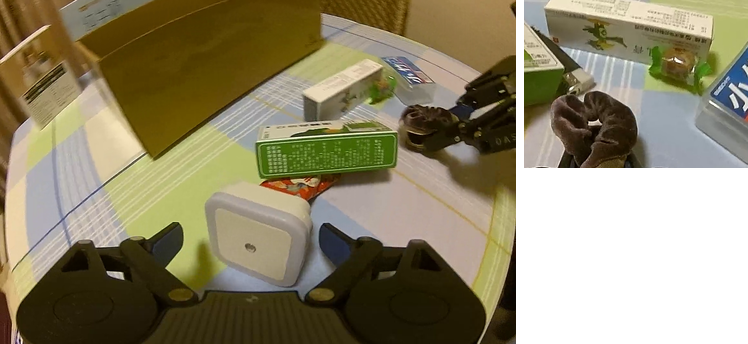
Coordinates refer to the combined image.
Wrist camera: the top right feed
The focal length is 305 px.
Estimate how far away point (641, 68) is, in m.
0.23
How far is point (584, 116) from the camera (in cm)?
13.8
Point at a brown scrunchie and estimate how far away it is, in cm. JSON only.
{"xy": [596, 135], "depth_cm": 13.0}
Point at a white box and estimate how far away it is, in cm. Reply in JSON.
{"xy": [628, 29], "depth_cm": 21.2}
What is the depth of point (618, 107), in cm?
13.9
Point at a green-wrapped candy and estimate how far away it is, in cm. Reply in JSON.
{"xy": [679, 63], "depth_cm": 19.8}
